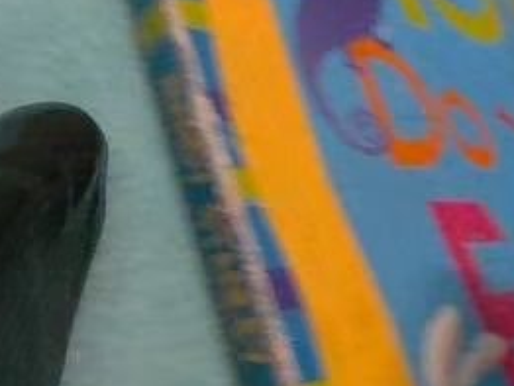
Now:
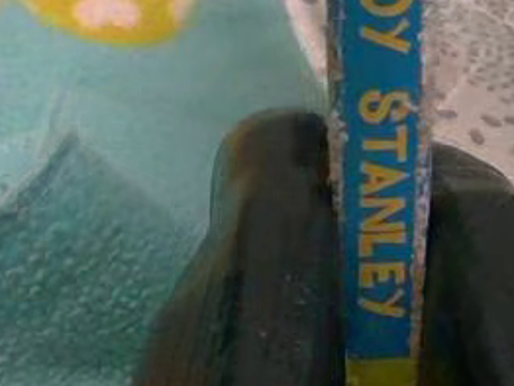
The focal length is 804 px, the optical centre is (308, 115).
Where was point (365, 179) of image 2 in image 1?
moved
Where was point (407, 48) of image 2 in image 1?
moved
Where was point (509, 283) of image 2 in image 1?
on the gripper
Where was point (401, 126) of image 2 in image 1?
moved
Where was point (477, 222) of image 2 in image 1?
on the gripper
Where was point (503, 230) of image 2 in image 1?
on the gripper
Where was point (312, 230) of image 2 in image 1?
on the gripper
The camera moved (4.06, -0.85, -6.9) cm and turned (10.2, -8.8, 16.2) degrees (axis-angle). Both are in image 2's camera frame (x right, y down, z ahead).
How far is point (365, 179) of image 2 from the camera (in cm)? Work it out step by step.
Match in image 1: it moved, so can't triangulate
Depth by eye: about 6.6 cm
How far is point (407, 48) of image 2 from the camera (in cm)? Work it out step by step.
Match in image 1: it moved, so can't triangulate
Depth by eye: about 6.4 cm
